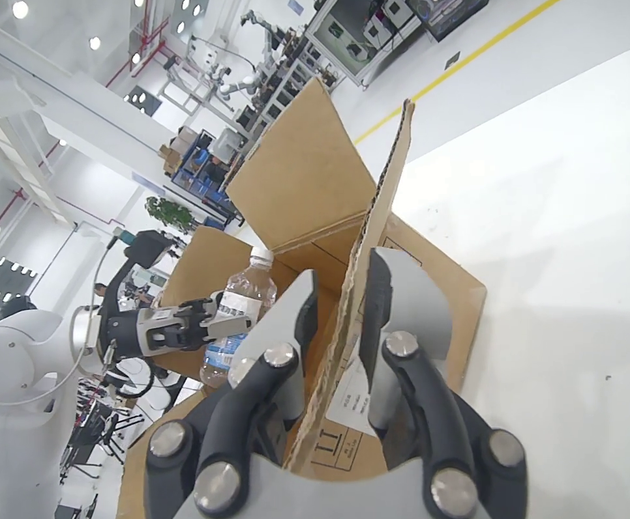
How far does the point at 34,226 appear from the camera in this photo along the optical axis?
21.038 ft

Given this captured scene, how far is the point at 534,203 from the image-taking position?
1.071 ft

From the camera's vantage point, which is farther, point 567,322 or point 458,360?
point 458,360

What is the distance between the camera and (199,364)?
0.461 metres

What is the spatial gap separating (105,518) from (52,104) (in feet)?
17.788

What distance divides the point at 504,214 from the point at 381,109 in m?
2.842

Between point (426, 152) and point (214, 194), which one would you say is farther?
point (214, 194)

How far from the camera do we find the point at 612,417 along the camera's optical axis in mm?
184

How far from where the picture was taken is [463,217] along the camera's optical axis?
41.4cm

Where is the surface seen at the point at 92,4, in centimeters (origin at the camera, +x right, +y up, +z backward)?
(-362.5, 415.8, -518.5)

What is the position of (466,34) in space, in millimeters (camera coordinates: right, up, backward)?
(1074, 1628, -2156)

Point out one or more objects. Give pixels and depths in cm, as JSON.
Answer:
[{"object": "bottle", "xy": [241, 303], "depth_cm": 38.8}]

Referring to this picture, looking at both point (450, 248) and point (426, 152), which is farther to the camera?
point (426, 152)

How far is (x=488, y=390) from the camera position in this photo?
0.271 m

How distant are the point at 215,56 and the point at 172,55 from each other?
1252 mm

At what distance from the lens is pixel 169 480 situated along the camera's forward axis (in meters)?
0.062

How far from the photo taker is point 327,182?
0.306 metres

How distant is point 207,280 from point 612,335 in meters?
0.482
